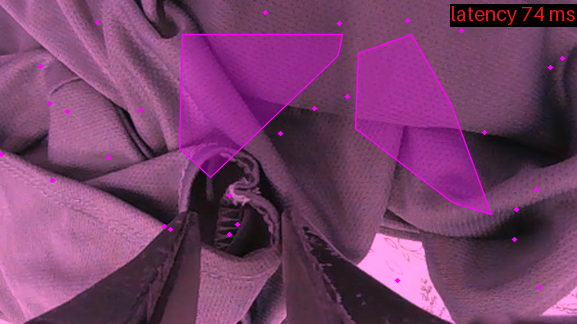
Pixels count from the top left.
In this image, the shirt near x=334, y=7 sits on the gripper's right.
